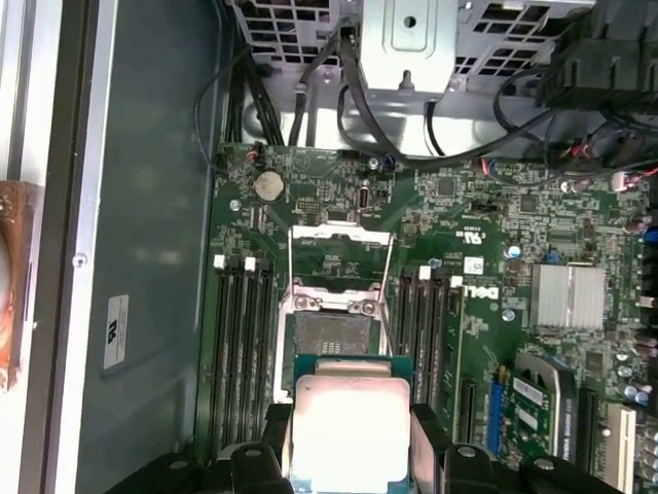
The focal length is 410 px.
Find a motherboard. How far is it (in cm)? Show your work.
Pixel: (506, 287)
Opposite edges: (204, 298), (649, 334)
Span in the image = √((649 − 204)² + (334 − 298)²) = 446 px
Physical span ≈ 30.7 cm
Distance = focal length × physical span ÷ span in the image = 410 × 30.7 ÷ 446 = 28.2 cm
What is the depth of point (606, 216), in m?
0.28
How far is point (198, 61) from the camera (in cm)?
24.4
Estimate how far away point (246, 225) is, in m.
0.29
